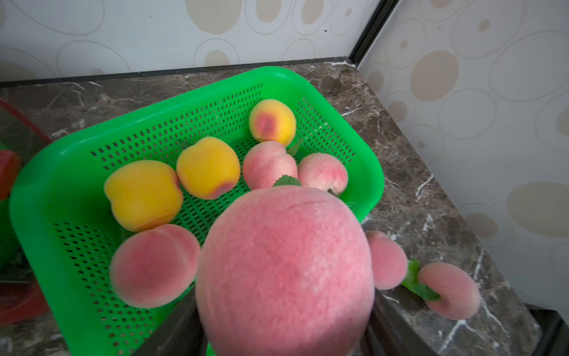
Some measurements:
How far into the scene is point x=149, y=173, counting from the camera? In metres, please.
0.229 metres
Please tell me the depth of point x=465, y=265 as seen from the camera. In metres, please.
0.393 metres
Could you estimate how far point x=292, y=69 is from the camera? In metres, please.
0.503 metres
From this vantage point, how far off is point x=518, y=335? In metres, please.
0.362 metres
